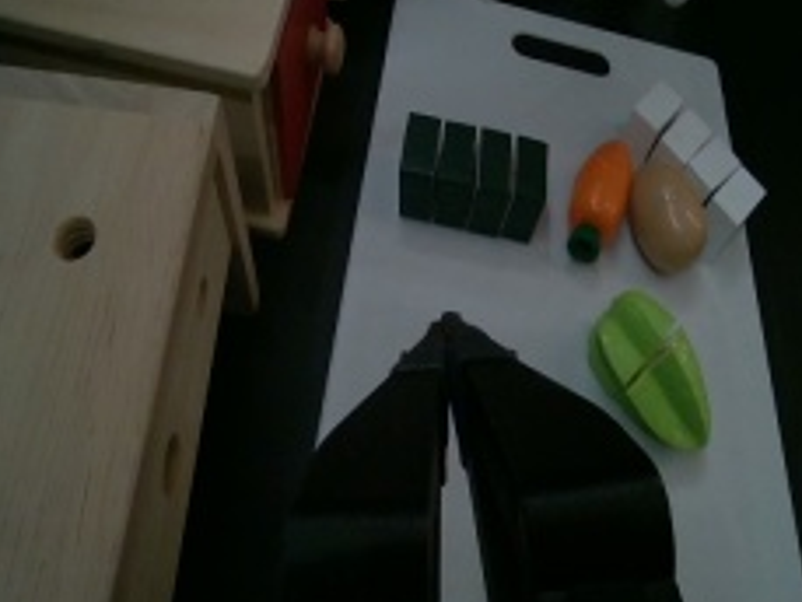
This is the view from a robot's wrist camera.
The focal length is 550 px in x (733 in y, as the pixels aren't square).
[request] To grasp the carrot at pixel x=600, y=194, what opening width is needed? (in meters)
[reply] Close to 0.033 m.
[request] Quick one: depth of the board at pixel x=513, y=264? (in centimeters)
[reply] It's roughly 33.7 cm from the lens.
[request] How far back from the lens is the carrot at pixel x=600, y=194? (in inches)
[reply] Roughly 12.8 in from the viewpoint.
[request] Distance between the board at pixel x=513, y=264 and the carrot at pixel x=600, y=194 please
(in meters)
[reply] roughly 0.060 m
